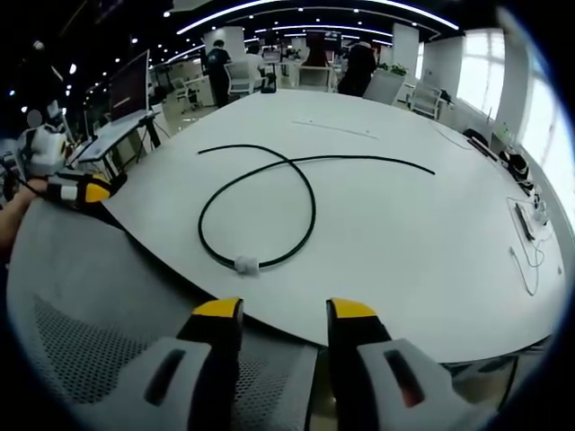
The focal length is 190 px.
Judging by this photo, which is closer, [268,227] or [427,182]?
[268,227]

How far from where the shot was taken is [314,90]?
1.937 metres

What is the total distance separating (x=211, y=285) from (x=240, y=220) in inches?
4.68

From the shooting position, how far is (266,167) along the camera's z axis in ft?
1.317

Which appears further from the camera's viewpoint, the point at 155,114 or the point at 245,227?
the point at 155,114

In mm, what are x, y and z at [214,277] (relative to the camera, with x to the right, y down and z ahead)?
(-101, 85, 242)

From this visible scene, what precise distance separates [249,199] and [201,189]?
0.117 meters

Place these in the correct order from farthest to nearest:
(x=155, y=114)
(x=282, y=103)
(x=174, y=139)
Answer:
1. (x=282, y=103)
2. (x=174, y=139)
3. (x=155, y=114)

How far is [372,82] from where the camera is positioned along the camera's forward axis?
46.10 inches

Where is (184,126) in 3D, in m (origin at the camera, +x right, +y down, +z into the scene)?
(-1.845, -1.637, 2.783)

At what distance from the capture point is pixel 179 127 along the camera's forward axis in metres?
2.798

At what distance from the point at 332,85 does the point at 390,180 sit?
7.239 ft

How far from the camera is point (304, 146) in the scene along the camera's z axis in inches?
18.36

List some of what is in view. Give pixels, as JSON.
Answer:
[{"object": "small white cable gland", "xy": [244, 264]}, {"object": "mesh chair", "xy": [91, 360]}]

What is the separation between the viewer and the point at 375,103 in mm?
828

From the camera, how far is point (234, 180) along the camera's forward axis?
378 mm

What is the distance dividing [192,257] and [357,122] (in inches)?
25.98

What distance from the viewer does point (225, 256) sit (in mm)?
265
